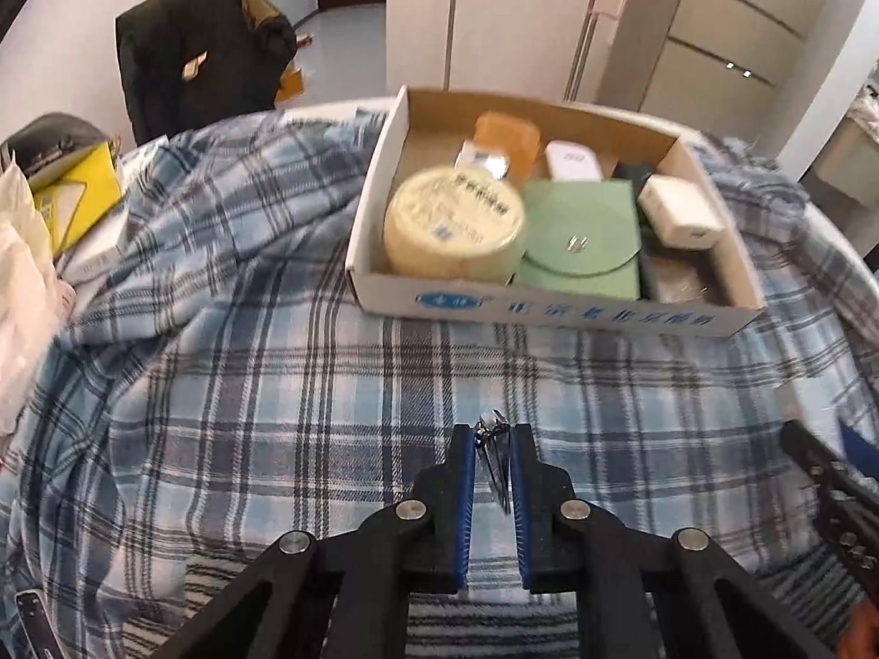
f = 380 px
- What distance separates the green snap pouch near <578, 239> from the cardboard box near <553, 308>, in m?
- Estimated: 0.053 m.
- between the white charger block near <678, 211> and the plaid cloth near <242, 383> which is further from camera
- The white charger block, it's more distant.
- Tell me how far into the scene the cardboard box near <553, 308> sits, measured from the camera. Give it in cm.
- Roughly 18.8 cm from the viewpoint.
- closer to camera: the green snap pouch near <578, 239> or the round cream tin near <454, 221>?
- The round cream tin is closest.
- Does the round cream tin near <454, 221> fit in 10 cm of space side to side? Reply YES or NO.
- YES
